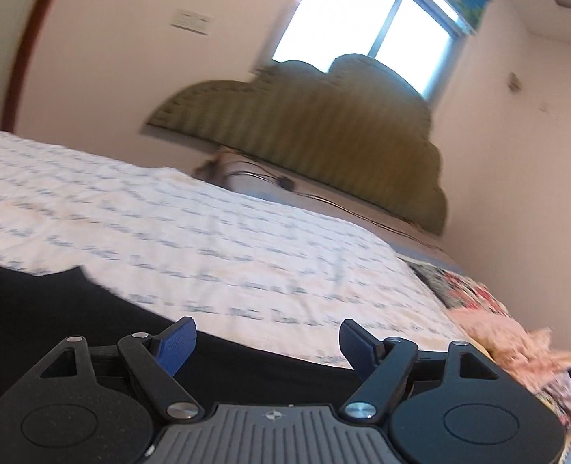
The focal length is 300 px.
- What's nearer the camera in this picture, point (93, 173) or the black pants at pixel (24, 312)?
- The black pants at pixel (24, 312).
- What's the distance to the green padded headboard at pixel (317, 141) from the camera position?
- 1.49 m.
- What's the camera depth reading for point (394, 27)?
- 1.47 m.
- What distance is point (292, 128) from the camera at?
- 1.43 m.
